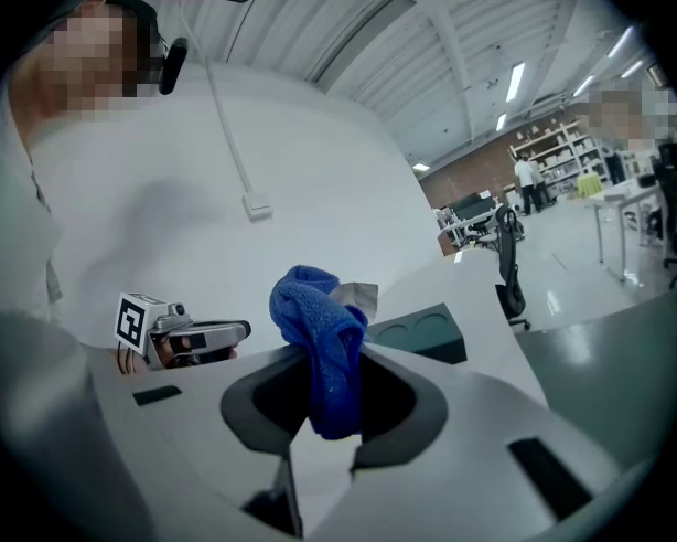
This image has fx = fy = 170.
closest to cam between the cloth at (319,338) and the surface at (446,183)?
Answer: the cloth at (319,338)
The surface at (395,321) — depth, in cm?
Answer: 43.8 cm
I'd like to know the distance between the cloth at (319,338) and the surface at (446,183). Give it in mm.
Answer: 6079 mm
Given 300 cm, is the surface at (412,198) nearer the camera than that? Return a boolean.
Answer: true
